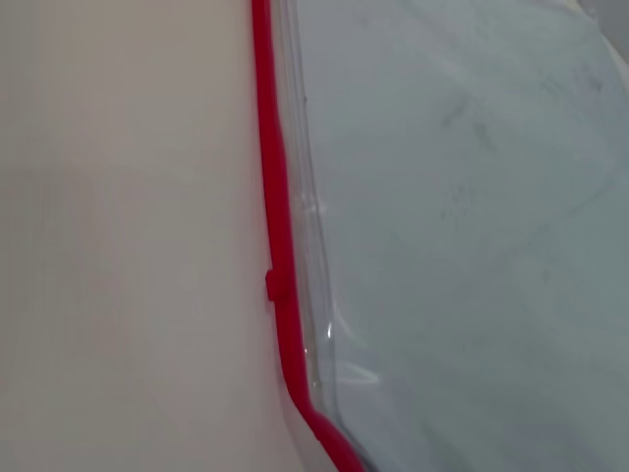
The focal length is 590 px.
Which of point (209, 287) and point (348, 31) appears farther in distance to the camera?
point (348, 31)

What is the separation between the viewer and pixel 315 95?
269mm

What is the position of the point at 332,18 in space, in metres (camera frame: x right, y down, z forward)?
(0.006, -0.109, 0.298)

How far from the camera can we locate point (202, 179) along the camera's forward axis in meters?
0.226

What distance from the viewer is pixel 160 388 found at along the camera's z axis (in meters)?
0.186

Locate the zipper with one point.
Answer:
[280, 255]

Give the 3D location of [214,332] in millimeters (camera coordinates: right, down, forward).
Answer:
(-36, 32, 199)

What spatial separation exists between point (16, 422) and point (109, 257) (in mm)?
57

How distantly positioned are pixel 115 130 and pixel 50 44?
0.045 meters

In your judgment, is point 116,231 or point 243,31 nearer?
point 116,231

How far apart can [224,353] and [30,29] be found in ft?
0.487

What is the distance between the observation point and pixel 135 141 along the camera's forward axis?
0.224 meters

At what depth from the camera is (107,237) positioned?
0.663ft

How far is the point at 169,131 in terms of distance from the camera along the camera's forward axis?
0.231 metres

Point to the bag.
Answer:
(462, 226)

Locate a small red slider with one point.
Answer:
[274,286]

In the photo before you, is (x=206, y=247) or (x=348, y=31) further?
(x=348, y=31)

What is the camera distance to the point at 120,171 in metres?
0.215

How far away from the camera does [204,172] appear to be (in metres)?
0.227
